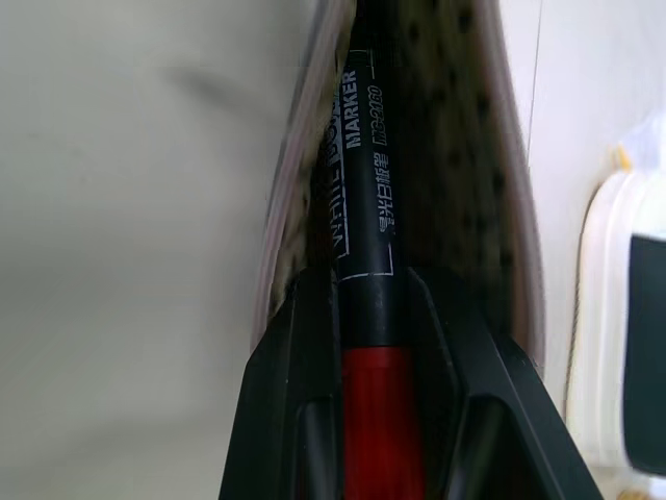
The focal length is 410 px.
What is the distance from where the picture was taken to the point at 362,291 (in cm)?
8.4

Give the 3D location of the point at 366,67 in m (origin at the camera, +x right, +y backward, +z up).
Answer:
(0.009, -0.099, 0.044)

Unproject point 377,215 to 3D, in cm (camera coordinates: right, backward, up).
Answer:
(1.1, -9.0, 0.8)

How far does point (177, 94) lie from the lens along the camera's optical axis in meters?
0.132

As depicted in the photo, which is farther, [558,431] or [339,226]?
[339,226]

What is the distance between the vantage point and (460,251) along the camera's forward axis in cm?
9.9

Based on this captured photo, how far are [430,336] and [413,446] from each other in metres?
0.022

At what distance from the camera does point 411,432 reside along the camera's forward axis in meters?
0.076

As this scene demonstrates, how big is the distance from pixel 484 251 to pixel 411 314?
22 mm

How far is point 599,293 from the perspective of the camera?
1.085 feet

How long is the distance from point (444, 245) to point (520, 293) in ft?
0.091

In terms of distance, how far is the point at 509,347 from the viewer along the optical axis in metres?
0.066

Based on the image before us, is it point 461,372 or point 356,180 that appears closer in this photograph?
point 461,372

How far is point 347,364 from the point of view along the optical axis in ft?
0.267

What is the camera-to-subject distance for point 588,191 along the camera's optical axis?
366 millimetres

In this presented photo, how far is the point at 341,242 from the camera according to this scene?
0.296 feet

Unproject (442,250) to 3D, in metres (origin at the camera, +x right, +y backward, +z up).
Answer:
(0.030, -0.107, 0.000)

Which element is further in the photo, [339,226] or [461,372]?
[339,226]

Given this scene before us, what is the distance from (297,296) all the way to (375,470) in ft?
0.113
